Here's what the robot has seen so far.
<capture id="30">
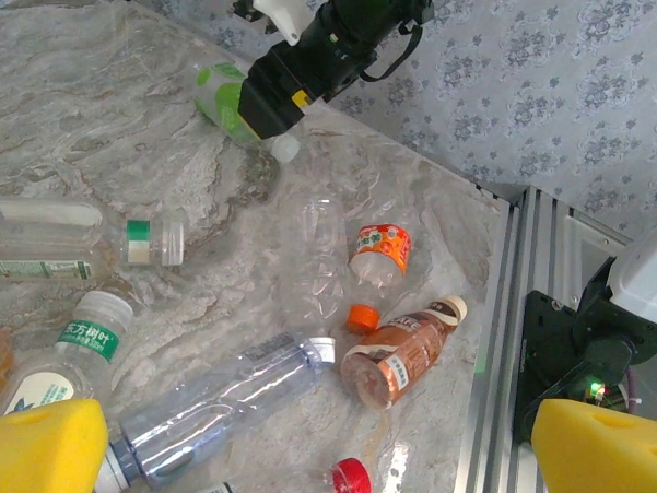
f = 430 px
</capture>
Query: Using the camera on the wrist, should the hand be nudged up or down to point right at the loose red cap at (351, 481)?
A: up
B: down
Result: B
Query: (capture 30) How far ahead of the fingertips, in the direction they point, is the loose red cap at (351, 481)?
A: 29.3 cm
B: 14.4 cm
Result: B
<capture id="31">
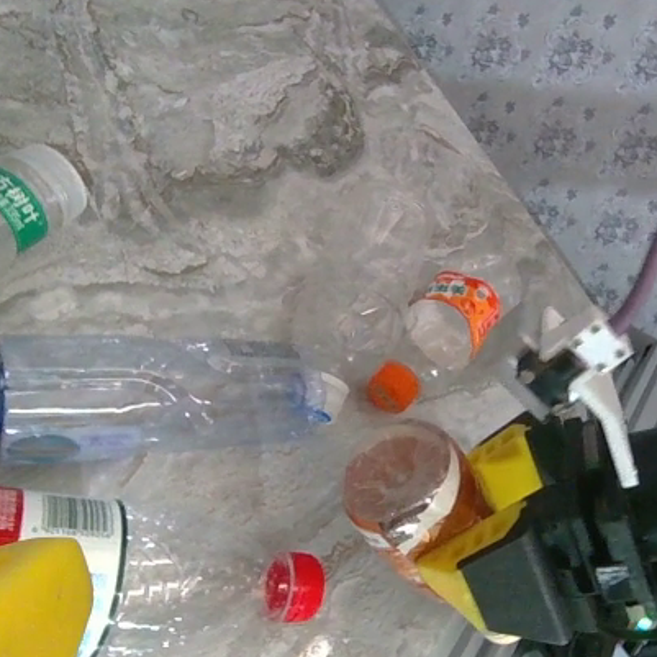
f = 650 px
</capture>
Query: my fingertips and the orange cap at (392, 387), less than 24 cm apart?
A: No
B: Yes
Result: A
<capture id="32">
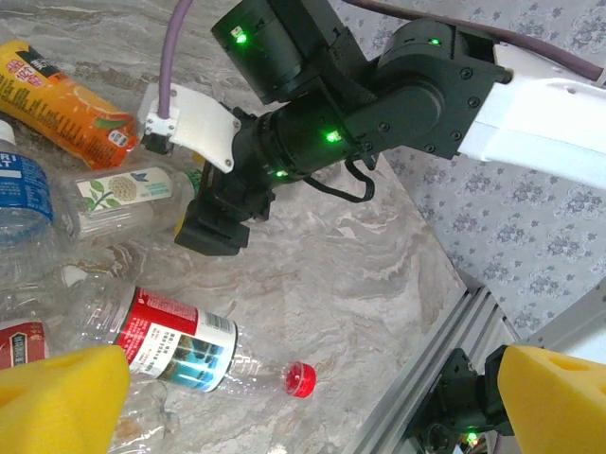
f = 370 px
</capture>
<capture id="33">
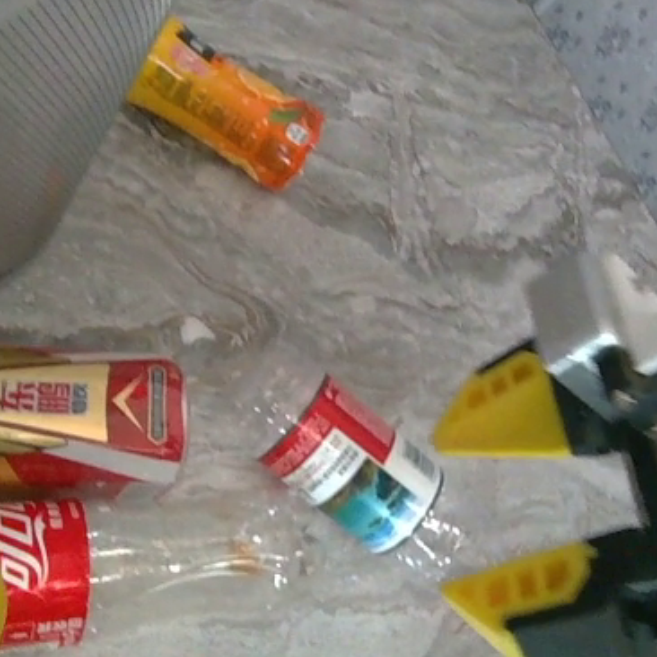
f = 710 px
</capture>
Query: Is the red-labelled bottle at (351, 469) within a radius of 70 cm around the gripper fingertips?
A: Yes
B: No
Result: A
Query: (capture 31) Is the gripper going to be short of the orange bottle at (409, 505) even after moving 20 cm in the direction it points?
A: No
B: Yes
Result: A
